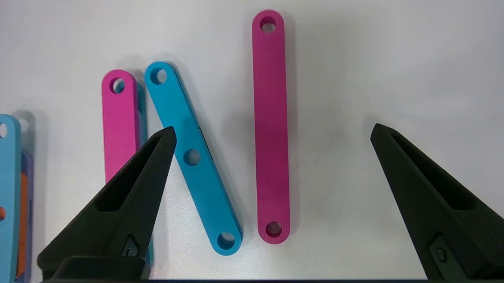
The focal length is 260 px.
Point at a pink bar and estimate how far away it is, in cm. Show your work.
Location: (268, 42)
Endpoints: (255, 127), (287, 126)
Span in pixels = sqrt((287 - 255)^2 + (127 - 126)^2) = 32 px
Physical span ≈ 1.7 cm
Depth = focal length * physical span / span in pixels = 260 * 1.7 / 32 = 13.8 cm
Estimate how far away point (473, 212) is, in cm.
7.5
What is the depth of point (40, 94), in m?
0.162
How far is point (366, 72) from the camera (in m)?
0.140
